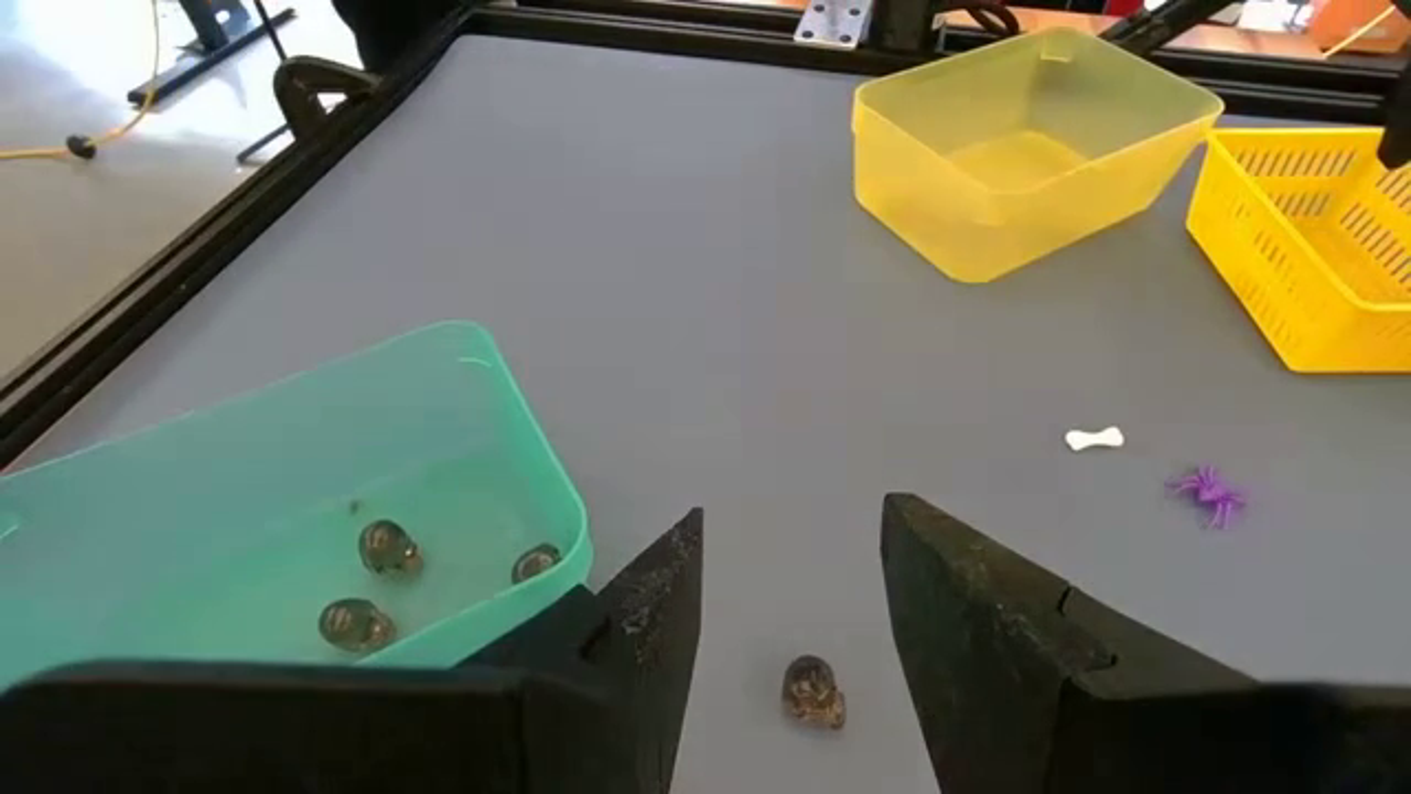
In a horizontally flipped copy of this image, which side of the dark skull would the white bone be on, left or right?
Left.
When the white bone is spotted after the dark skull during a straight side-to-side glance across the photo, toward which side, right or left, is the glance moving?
Right.
